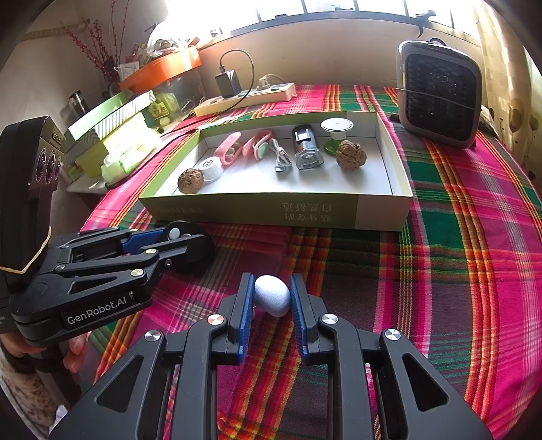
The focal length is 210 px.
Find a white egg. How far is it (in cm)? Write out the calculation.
Position in the image: (271, 293)
Edges: (270, 314), (274, 276)
Size in pixels = √((274 − 270)² + (314 − 276)²) = 38 px
Real size ≈ 2.1 cm
Depth = focal length × real size / size in pixels = 210 × 2.1 / 38 = 11.6 cm
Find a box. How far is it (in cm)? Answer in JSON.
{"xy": [326, 196], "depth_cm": 12.5}
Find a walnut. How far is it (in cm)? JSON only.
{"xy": [351, 156], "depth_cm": 16.7}
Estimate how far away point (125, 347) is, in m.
0.120
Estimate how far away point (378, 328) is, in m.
0.098
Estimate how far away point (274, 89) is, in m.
0.368
